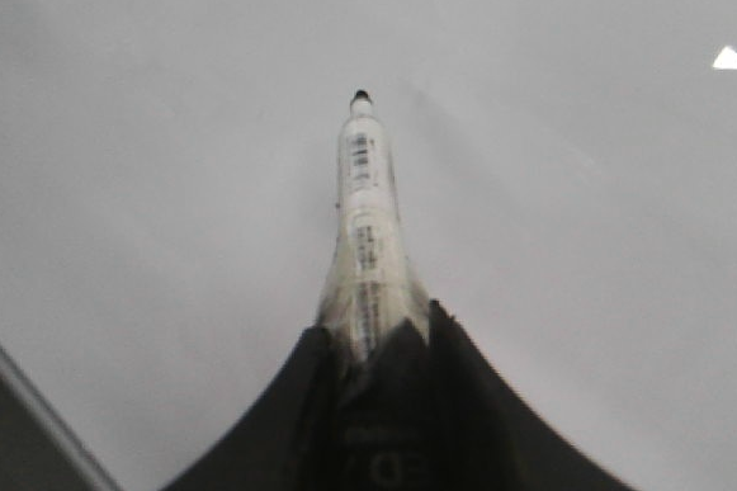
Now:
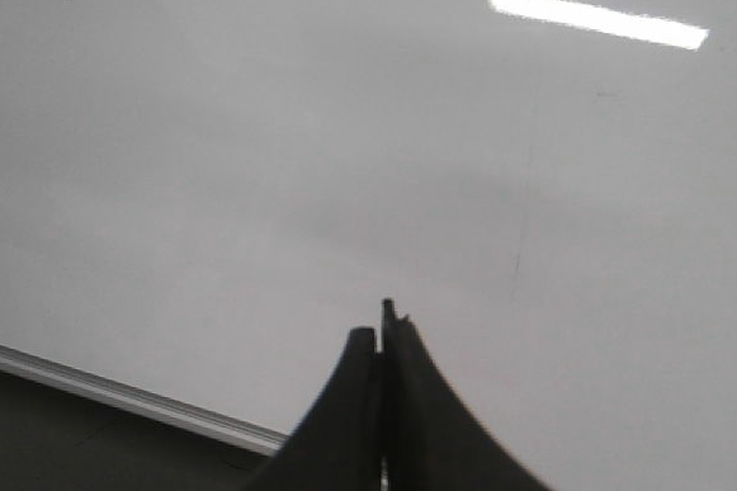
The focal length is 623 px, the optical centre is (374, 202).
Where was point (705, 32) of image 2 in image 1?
out of view
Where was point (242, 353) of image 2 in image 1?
out of view
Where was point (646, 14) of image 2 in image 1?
out of view
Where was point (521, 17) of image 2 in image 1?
out of view
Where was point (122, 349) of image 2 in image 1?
out of view
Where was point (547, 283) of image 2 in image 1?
out of view
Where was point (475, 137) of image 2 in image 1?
out of view
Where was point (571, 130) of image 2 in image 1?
out of view
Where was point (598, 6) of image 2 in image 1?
out of view
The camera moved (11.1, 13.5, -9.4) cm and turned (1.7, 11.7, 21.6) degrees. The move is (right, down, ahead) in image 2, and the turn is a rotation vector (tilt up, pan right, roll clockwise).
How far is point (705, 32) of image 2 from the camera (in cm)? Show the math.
In image 1: out of view, so can't triangulate
Depth ≈ 29.1 cm
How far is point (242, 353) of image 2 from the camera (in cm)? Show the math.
In image 1: out of view, so can't triangulate
Depth ≈ 39.3 cm
